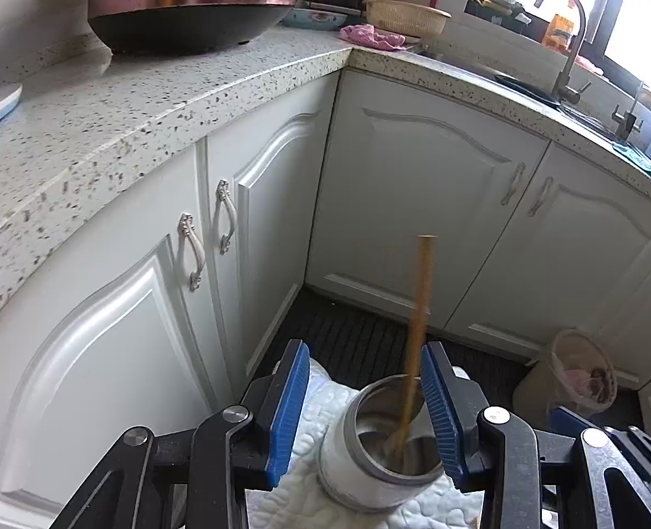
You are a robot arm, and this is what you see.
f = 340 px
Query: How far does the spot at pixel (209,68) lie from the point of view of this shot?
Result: About 31.6cm
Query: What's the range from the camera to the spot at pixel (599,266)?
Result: About 66.3cm
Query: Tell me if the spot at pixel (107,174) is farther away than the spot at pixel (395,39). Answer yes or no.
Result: No
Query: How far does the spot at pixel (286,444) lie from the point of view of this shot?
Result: About 8.4cm
